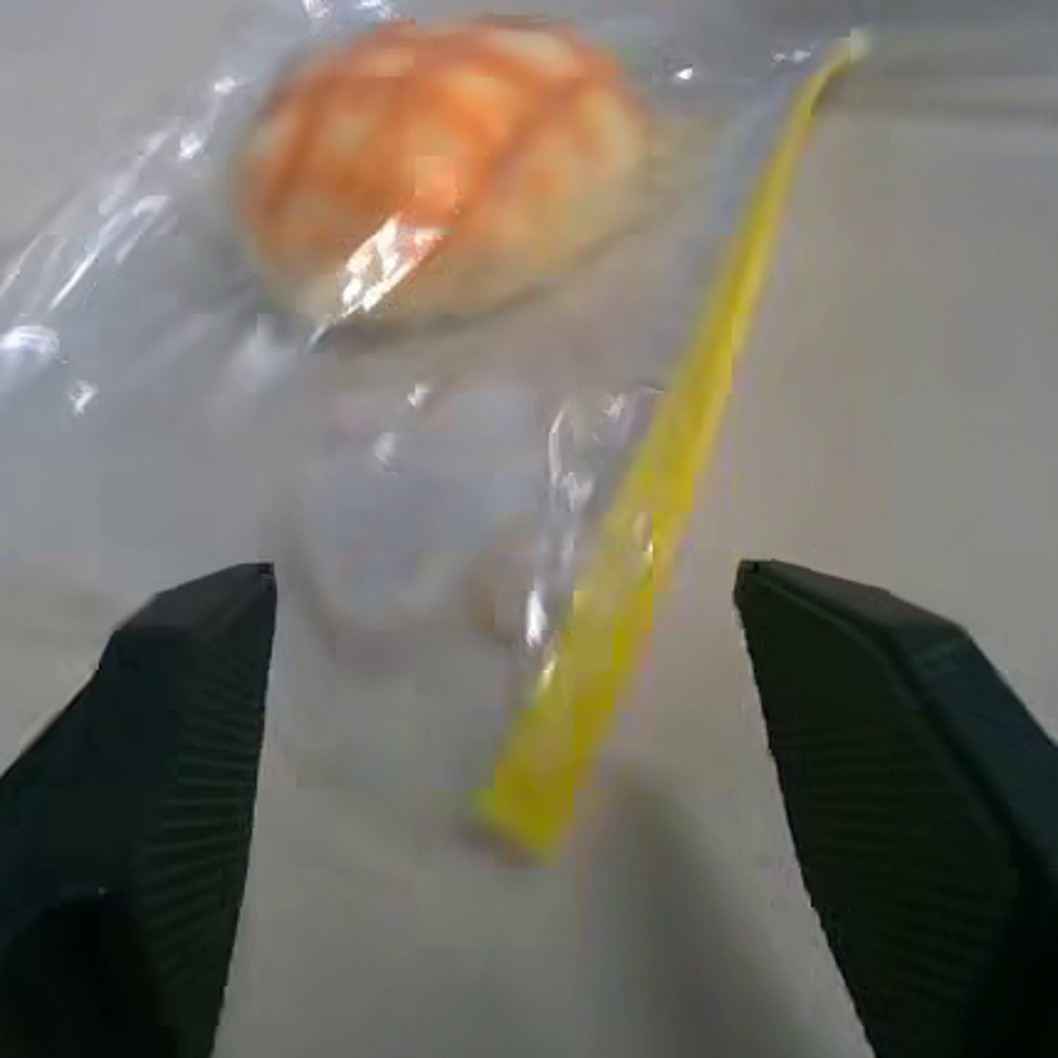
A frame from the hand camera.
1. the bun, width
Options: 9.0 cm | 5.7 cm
9.0 cm
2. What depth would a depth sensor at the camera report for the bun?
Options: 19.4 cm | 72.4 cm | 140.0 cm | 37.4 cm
19.4 cm
